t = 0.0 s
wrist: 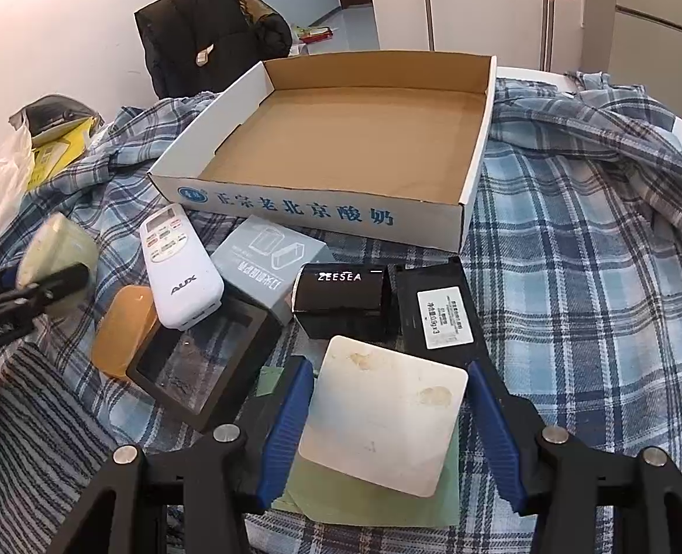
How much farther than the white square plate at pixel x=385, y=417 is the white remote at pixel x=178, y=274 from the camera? The white remote at pixel x=178, y=274 is farther from the camera than the white square plate at pixel x=385, y=417 by 8.5 cm.
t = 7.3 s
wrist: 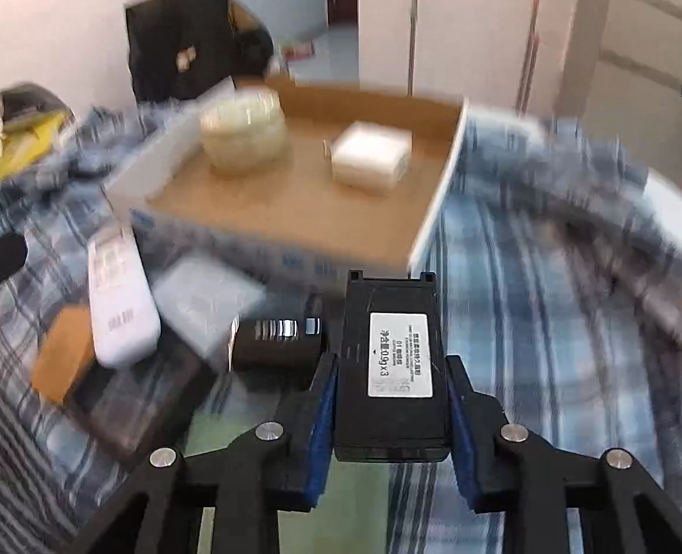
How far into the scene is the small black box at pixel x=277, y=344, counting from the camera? Seen from the camera, the small black box at pixel x=277, y=344 lies at a depth of 15.1 cm.
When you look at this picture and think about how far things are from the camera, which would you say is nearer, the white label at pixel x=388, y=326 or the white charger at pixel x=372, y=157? In this photo, of the white label at pixel x=388, y=326 and the white charger at pixel x=372, y=157, the one closer to the camera is the white label.
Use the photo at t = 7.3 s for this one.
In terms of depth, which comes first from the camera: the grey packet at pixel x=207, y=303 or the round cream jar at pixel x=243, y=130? Of the two, the grey packet at pixel x=207, y=303 and the round cream jar at pixel x=243, y=130, the one nearest the camera is the grey packet.
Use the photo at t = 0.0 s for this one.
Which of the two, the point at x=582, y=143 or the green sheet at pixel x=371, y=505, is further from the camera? Given the point at x=582, y=143 and the green sheet at pixel x=371, y=505, the farther one from the lens is the point at x=582, y=143.
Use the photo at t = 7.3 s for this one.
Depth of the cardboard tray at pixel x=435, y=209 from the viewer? The camera sees the cardboard tray at pixel x=435, y=209 at a depth of 18.0 cm.
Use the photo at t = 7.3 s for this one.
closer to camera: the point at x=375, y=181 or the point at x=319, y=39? Looking at the point at x=375, y=181 and the point at x=319, y=39, the camera sits closer to the point at x=375, y=181.
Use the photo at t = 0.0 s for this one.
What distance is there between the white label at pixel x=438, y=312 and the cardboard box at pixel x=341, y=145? In the real scene, the white label at pixel x=438, y=312 and the cardboard box at pixel x=341, y=145 are separated by 17.5 cm, point to point.
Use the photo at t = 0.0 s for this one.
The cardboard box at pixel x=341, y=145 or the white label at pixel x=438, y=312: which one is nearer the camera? From the camera's viewpoint, the closer of the cardboard box at pixel x=341, y=145 and the white label at pixel x=438, y=312 is the white label.
